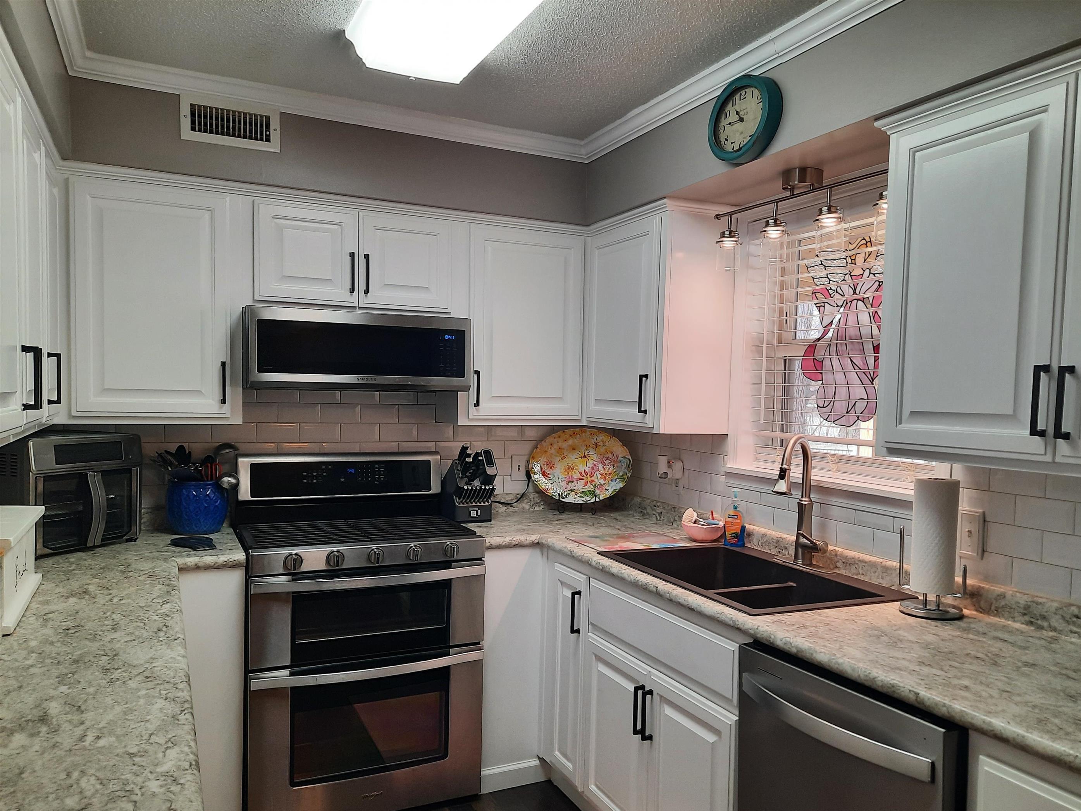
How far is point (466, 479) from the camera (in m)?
3.329
